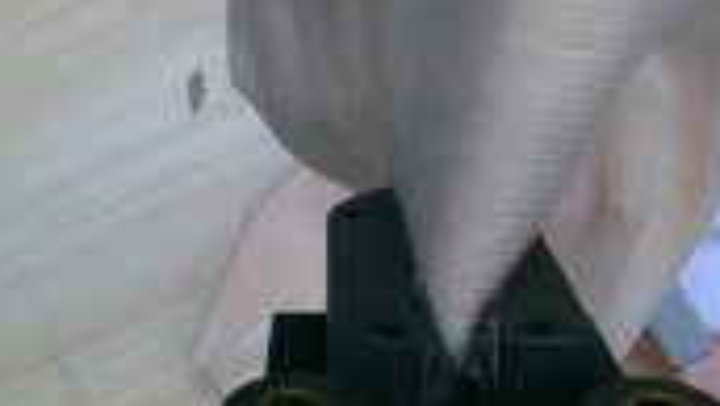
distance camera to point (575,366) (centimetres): 8.2
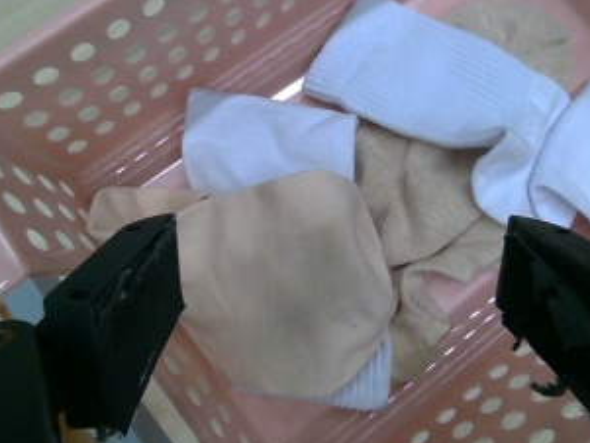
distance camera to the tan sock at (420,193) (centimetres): 19.3
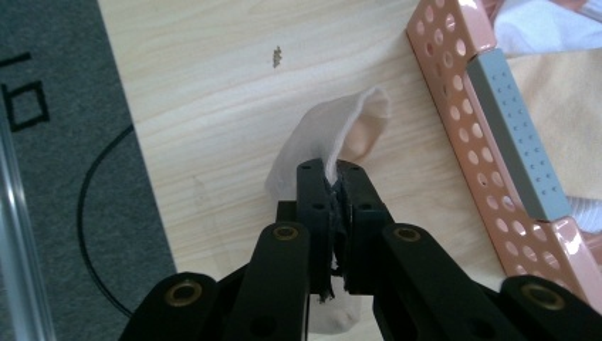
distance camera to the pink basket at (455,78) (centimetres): 18.0
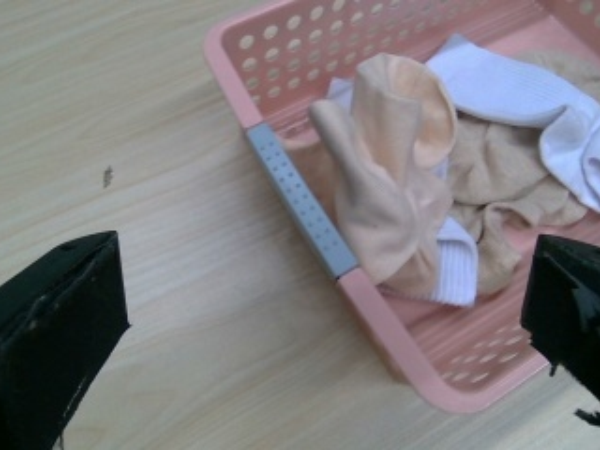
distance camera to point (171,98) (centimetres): 29.3
